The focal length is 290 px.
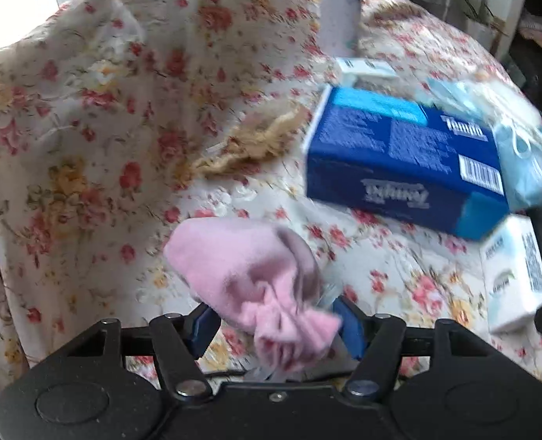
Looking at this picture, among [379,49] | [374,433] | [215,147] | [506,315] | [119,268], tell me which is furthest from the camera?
[379,49]

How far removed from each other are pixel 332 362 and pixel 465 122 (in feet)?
0.70

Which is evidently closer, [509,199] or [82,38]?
[82,38]

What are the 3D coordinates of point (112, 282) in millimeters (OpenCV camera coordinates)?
(-114, 43, 184)

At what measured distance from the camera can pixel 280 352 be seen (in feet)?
0.34

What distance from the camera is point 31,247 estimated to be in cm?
12.3

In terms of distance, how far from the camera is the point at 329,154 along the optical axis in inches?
7.33

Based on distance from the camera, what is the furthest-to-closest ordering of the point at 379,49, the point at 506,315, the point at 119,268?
1. the point at 379,49
2. the point at 119,268
3. the point at 506,315

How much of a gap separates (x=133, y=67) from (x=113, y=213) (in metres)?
0.11

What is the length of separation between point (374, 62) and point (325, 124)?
19.7cm

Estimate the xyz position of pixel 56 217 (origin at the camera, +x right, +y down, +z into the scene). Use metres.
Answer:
(-0.137, -0.003, 0.150)

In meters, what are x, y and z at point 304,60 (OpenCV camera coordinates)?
(0.045, -0.225, 0.366)

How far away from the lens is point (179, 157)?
25.2 cm

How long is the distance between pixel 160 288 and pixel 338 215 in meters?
0.14

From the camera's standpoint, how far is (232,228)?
0.452 feet

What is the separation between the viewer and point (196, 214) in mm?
229

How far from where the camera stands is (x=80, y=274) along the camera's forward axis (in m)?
0.16

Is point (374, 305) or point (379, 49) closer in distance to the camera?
point (374, 305)

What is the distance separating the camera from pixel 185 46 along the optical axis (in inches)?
8.94

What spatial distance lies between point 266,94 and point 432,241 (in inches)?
9.40

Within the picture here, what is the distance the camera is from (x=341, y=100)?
0.697ft

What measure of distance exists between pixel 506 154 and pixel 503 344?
0.15m
